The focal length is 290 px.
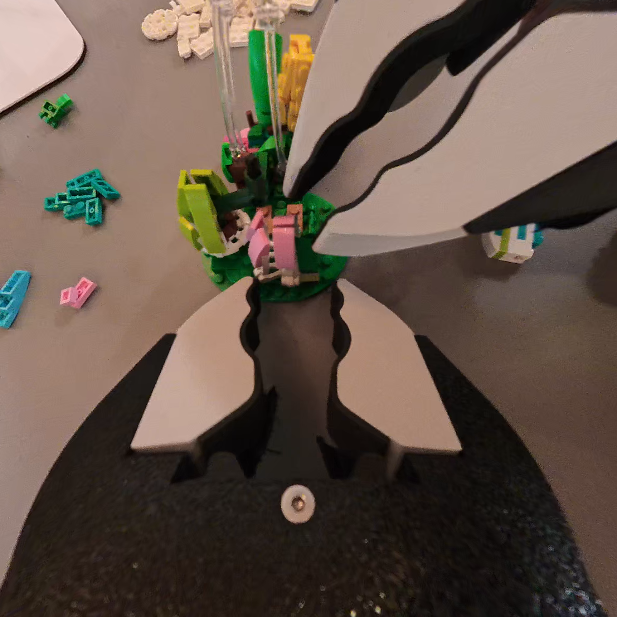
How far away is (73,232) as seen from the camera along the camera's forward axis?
16.7 centimetres

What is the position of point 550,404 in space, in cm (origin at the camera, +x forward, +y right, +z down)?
(12.8, 10.2, 4.0)

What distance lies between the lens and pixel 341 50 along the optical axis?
0.076 meters

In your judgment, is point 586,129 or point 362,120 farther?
point 362,120

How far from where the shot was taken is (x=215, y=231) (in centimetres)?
11.2

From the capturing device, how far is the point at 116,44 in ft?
0.687

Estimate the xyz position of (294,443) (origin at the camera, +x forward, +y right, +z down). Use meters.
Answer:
(0.129, -0.007, 0.060)

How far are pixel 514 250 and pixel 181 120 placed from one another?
0.210 m

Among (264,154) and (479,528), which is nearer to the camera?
(479,528)

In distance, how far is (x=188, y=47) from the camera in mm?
196

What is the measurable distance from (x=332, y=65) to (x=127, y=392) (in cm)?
10.3

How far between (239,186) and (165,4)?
0.220m

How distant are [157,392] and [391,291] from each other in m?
0.112

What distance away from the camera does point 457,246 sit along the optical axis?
5.88 inches

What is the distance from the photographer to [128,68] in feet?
0.660

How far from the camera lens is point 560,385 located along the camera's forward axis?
0.425 feet

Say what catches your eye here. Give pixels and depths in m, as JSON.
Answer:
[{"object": "grey tabletop", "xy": [137, 332], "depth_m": 0.147}, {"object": "small brick model", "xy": [275, 235], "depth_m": 0.109}]

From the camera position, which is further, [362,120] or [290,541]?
[362,120]
